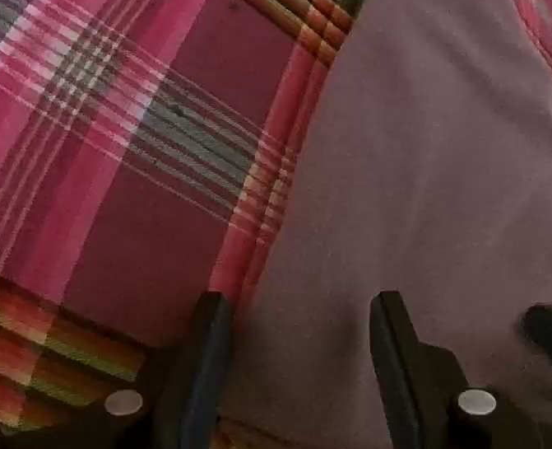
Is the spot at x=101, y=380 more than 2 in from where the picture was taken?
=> yep
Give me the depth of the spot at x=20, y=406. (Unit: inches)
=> 3.9 in
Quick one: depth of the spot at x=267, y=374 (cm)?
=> 13.2 cm
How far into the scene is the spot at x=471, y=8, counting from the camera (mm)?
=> 178 mm
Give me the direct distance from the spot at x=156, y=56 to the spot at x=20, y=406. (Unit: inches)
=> 3.9 in
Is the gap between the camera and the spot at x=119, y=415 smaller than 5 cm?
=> nope
